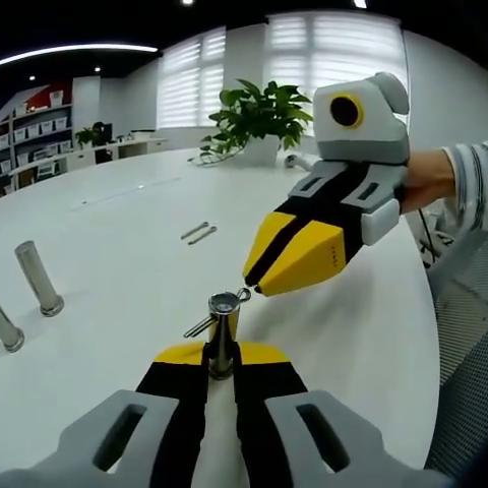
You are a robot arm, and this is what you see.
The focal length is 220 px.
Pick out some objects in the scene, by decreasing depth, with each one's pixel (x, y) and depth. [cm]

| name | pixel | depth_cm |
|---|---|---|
| white storage bin | [53, 148] | 325.5 |
| white window blind | [191, 71] | 268.0 |
| green potted plant | [252, 119] | 67.8 |

